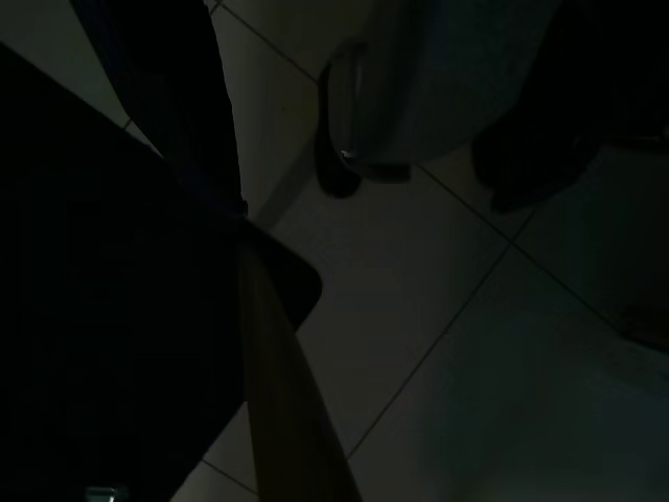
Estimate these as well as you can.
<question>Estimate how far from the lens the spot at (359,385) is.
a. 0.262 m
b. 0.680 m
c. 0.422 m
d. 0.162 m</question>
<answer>b.</answer>
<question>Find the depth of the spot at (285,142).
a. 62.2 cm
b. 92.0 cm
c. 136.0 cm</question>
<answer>a.</answer>
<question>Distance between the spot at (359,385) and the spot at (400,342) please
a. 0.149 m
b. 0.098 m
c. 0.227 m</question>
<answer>b.</answer>
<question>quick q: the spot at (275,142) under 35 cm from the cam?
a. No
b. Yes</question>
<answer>a.</answer>
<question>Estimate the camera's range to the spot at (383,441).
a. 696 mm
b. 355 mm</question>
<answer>a.</answer>
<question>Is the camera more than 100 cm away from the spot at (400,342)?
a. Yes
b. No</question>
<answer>b.</answer>
